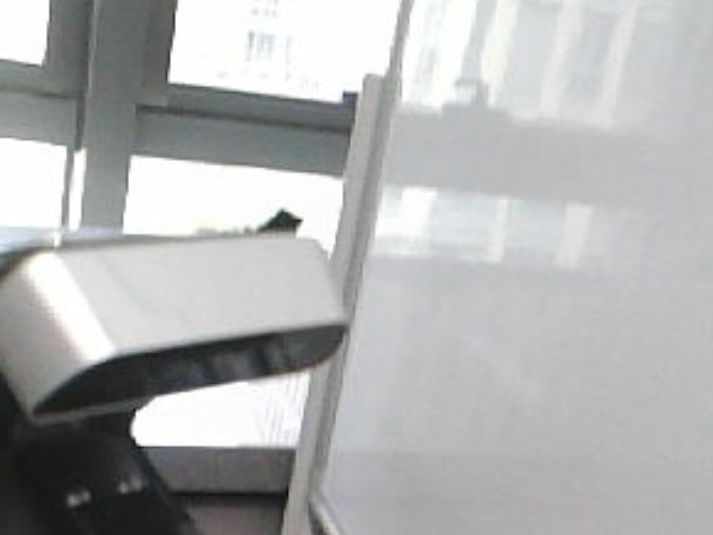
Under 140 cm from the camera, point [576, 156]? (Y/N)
Y
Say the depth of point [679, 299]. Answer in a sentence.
Point [679, 299] sits 48.7 cm from the camera.
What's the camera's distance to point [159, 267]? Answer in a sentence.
Point [159, 267] sits 20.9 cm from the camera.
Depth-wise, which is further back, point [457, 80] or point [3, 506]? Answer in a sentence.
Between point [457, 80] and point [3, 506], the greater distance from the camera belongs to point [457, 80].
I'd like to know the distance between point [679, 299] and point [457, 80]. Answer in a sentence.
A string stretched from point [679, 299] to point [457, 80] would measure 27.7 cm.
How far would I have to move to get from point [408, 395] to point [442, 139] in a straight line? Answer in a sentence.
Going straight from point [408, 395] to point [442, 139] covers 16.0 cm.
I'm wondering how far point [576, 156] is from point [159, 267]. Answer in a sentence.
The real-world distance between point [159, 267] and point [576, 156] is approximately 40.0 cm.
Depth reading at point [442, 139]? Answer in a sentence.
The depth of point [442, 139] is 74.1 cm.
